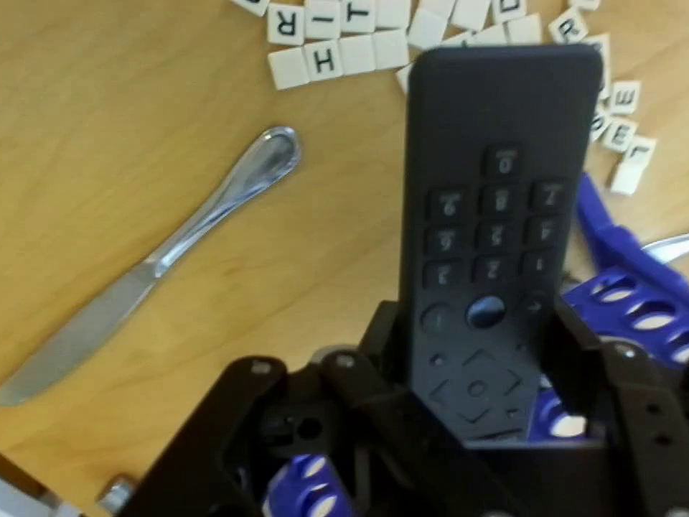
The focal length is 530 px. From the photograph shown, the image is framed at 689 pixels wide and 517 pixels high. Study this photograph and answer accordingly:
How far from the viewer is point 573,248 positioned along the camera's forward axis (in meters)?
0.372

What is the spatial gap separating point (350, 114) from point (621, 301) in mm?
195

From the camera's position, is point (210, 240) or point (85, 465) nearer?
point (210, 240)

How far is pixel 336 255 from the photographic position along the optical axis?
0.347m

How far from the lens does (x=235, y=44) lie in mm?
289

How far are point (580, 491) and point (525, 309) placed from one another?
0.064 m

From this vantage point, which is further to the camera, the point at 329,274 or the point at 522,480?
the point at 329,274

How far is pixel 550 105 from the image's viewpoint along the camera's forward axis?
0.382ft

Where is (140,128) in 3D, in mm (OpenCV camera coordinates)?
(-113, -72, 300)

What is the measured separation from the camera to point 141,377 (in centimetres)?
36.2

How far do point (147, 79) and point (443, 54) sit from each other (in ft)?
0.740

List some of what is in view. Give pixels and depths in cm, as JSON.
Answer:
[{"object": "remote", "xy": [503, 121], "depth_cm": 11.7}]

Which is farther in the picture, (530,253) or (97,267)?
(97,267)

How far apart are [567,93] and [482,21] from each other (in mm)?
208

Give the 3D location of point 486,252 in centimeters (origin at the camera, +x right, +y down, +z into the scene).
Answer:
(3.6, -0.2, 13.2)

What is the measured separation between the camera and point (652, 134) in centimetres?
34.3

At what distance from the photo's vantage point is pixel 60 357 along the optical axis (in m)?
0.338

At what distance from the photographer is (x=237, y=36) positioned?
288mm
